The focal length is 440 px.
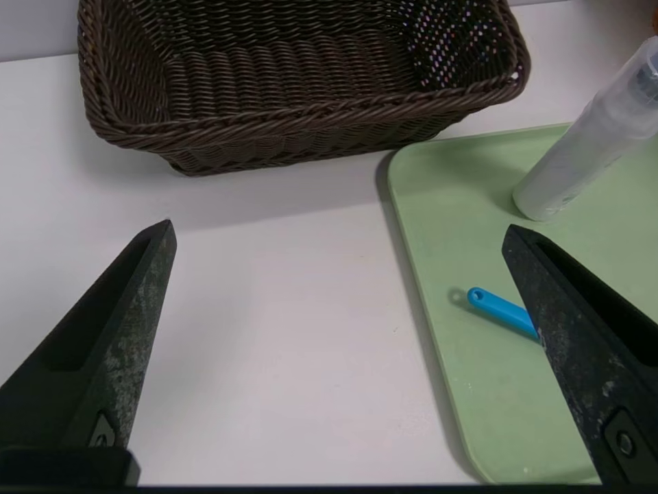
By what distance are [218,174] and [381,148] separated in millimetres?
141

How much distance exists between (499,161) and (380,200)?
0.375 feet

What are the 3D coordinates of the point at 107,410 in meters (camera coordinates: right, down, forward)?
(-0.039, 0.029, 0.075)

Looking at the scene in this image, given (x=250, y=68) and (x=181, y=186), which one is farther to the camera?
(x=250, y=68)

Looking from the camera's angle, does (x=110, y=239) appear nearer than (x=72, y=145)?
Yes

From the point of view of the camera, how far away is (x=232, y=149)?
0.321m

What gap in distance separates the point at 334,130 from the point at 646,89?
0.182 meters

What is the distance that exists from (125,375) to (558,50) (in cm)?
51.7

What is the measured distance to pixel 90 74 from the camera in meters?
0.278

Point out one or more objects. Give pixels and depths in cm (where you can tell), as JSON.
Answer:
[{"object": "dark brown basket", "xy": [290, 137]}, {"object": "clear-white bottle", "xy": [613, 130]}, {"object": "blue handle", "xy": [500, 310], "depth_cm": 31.7}]

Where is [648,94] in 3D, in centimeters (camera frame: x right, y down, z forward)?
(16.9, -8.1, 24.3)

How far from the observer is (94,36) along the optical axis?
0.952 feet

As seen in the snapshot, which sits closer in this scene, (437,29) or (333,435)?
(333,435)

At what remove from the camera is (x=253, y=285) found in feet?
1.093

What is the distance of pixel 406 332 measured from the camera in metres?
0.327

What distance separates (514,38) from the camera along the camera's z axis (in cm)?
31.4

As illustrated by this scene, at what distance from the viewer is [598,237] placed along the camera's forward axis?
1.213ft

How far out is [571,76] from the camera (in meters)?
0.447
